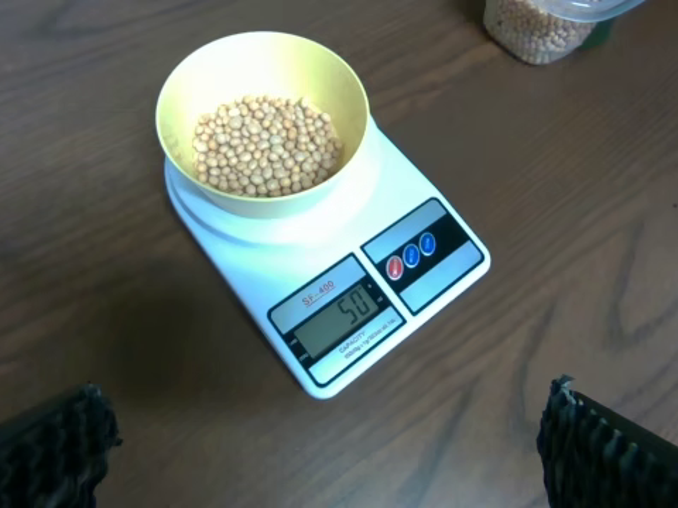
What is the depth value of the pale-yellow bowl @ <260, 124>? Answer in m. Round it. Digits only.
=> 0.29
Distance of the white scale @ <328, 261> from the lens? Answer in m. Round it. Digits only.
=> 0.29
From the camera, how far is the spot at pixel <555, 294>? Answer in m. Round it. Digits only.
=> 0.32
